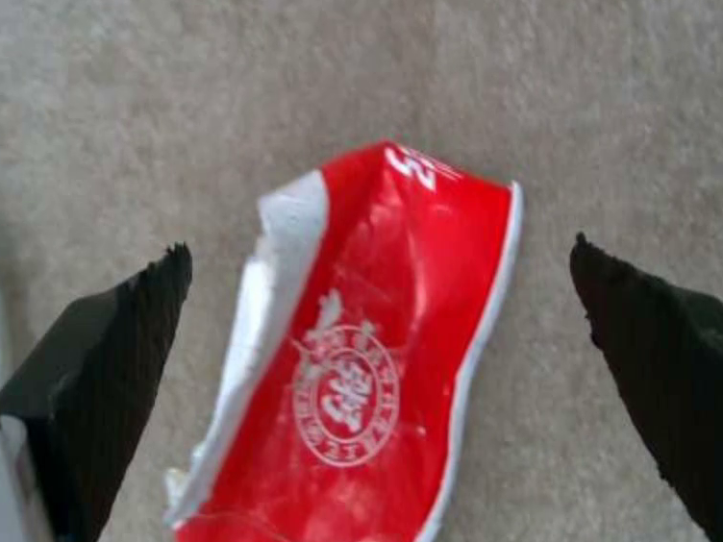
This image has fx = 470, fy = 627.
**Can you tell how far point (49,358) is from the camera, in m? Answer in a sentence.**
The camera sees point (49,358) at a depth of 0.081 m.

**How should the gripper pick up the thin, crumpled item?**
Close gently around its raised sides, since it is thin and could slip or crumple further.

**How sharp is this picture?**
Somewhat soft and blurry

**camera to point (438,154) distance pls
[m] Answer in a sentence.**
The scene depth at point (438,154) is 0.201 m.

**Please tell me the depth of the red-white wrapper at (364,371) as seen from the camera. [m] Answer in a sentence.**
From the look of it, the red-white wrapper at (364,371) is 0.173 m from the camera.

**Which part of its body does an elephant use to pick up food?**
An elephant picks up food with its trunk.

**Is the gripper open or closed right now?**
The gripper is open, with its two dark fingers spread apart.

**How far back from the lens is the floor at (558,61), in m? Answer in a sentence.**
Looking through the camera, the floor at (558,61) is about 0.200 m away.

